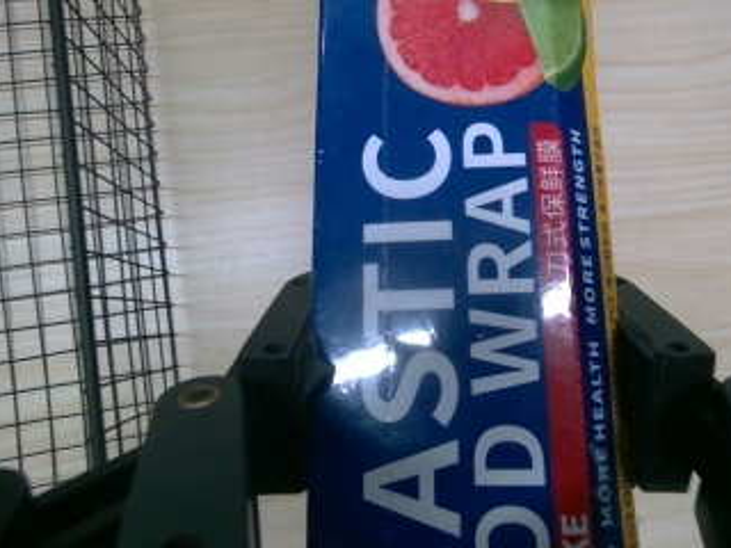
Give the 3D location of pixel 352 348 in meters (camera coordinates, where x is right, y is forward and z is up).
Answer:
(-0.002, 0.080, -0.012)

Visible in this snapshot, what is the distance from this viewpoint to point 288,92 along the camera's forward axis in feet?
0.757

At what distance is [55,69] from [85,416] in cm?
14.0

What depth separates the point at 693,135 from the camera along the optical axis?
0.767 feet

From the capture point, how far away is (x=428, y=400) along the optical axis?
0.076 meters

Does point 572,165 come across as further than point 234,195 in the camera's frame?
No

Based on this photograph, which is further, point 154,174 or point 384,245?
point 154,174

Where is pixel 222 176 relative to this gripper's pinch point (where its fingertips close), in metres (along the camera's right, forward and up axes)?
(-0.082, 0.114, 0.051)

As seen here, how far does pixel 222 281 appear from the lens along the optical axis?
0.223 metres

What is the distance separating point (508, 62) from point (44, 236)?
0.689 ft

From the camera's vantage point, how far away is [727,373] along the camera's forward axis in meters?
0.225

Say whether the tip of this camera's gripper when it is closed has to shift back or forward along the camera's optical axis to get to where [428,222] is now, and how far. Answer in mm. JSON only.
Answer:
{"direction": "back", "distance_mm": 30}

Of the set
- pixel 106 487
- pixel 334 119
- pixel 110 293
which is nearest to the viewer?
pixel 106 487

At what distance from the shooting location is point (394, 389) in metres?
0.078

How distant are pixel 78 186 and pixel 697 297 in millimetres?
258

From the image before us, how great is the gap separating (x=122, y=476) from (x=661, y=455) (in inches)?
3.03

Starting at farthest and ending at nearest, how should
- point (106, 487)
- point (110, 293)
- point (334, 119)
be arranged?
point (110, 293), point (334, 119), point (106, 487)

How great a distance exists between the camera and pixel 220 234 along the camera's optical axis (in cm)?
22.5

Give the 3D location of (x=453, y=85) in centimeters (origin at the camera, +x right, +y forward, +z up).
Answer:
(1.6, 8.6, 3.3)

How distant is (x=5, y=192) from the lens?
0.221 meters

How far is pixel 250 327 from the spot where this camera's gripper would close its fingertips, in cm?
13.0

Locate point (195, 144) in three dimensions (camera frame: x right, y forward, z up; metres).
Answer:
(-0.075, 0.227, 0.057)

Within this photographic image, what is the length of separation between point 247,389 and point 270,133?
177 mm

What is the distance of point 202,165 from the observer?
22.6 cm

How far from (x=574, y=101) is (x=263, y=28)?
18.9 cm

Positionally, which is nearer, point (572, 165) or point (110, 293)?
point (572, 165)

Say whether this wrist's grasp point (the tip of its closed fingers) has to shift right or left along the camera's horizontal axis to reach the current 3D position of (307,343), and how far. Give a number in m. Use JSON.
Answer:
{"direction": "left", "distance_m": 0.028}
